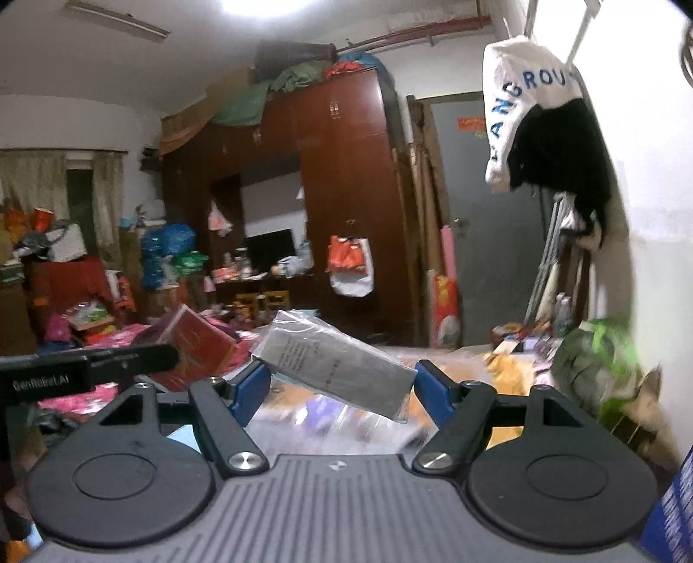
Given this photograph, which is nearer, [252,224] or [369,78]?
[369,78]

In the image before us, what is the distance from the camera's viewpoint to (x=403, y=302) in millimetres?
2349

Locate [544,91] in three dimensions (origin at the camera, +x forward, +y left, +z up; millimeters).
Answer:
(836, -728, 719)

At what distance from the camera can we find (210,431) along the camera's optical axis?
66mm

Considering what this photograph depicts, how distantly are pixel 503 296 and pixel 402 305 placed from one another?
32.72 inches

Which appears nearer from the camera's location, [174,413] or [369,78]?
[174,413]

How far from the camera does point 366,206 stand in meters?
2.334

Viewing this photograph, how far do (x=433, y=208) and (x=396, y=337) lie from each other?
1.067 meters

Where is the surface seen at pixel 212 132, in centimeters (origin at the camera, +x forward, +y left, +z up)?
(281.2, 133.2, 160.1)

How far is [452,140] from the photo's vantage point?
226.1 cm

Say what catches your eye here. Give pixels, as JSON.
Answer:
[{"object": "red box", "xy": [195, 347]}, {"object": "green bag", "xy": [593, 359]}]

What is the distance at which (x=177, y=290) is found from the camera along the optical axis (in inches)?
110.43

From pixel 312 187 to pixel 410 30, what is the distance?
1809 millimetres

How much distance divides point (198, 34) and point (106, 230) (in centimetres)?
234.2

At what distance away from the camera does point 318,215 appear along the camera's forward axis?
2.515m

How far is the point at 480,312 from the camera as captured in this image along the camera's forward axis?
2.419 meters

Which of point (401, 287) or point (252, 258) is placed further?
point (252, 258)

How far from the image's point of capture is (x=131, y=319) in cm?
294.1
